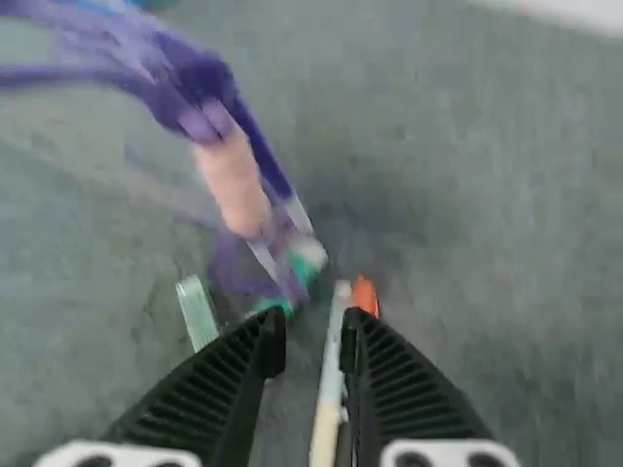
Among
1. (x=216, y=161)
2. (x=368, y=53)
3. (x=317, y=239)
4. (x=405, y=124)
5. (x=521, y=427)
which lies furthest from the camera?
(x=368, y=53)

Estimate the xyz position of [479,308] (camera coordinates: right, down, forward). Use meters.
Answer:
(0.093, 0.045, 0.261)

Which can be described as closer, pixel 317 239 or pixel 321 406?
pixel 321 406

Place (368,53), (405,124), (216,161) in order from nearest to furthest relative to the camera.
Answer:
1. (216,161)
2. (405,124)
3. (368,53)

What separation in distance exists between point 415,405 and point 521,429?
0.179m

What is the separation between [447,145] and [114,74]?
23.3cm

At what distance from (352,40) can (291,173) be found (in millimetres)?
145

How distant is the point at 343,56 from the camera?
0.369m

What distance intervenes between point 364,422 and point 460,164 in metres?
0.254

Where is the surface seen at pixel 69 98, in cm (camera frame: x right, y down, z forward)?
(-21.3, -11.4, 37.2)

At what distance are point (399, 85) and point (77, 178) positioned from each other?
0.257 m

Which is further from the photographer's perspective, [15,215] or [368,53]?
[368,53]

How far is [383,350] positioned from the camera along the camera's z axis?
0.350 ft

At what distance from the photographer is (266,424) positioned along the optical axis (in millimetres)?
242

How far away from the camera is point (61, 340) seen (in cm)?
27.3

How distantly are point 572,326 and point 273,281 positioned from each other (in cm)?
17.7

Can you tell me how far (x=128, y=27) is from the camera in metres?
0.134

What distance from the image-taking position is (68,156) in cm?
34.1

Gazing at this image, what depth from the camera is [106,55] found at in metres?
0.143

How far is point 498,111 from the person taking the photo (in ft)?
1.077

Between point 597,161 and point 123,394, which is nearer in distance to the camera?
point 123,394

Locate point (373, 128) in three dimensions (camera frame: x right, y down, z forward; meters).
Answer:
(0.039, -0.079, 0.330)

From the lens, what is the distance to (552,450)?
8.87 inches
